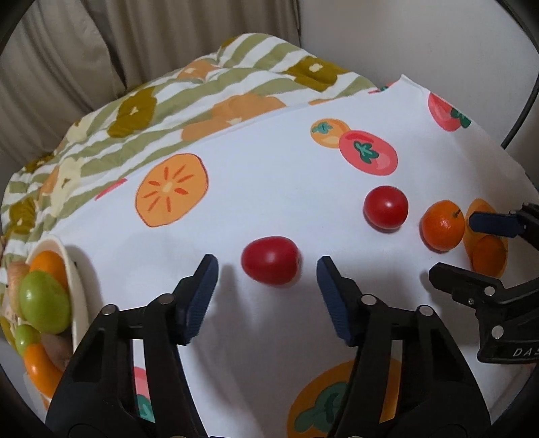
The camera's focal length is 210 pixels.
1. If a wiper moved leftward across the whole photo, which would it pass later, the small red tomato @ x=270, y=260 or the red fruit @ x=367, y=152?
the small red tomato
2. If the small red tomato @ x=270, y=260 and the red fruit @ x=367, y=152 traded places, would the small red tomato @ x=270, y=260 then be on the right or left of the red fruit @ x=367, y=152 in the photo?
right
